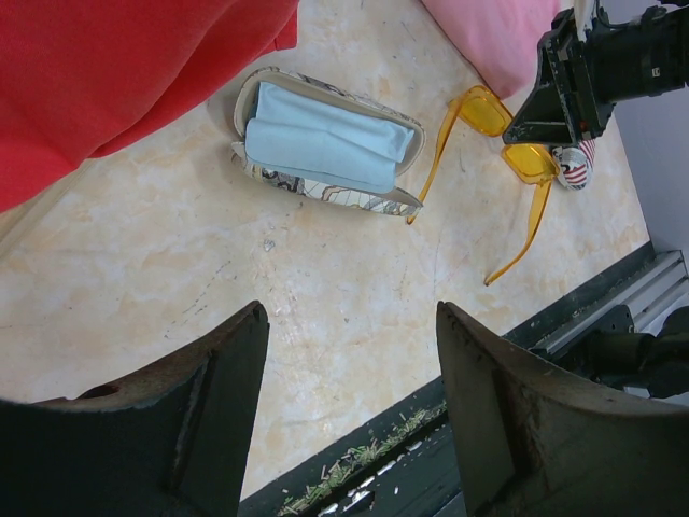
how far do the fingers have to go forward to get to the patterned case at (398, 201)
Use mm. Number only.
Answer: 162
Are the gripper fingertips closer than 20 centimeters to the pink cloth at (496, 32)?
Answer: no
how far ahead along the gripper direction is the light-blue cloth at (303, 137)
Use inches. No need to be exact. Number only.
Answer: 8
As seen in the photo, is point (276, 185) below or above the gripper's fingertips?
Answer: above
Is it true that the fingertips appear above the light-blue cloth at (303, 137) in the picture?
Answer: no
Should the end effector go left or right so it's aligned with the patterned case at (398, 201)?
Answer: right
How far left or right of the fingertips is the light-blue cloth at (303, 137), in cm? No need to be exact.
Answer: 4 to the left
